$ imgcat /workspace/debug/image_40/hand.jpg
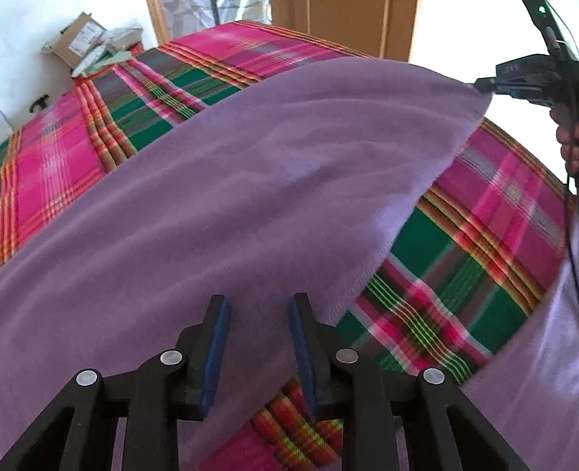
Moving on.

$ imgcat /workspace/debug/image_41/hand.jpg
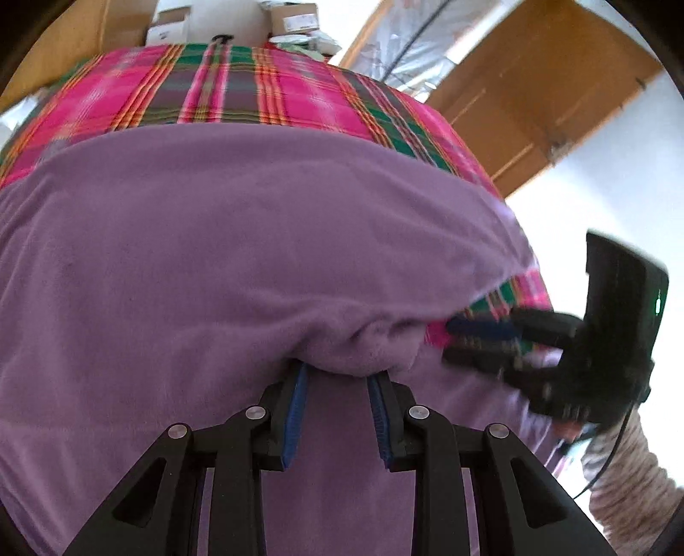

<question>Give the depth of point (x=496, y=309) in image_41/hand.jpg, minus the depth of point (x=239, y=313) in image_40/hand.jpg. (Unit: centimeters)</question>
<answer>11.8 cm</answer>
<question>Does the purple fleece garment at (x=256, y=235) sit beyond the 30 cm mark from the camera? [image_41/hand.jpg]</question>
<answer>no</answer>
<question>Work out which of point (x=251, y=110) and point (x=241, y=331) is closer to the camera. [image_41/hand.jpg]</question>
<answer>point (x=241, y=331)</answer>
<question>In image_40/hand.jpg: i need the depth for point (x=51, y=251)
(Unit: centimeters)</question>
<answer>13.6 cm</answer>
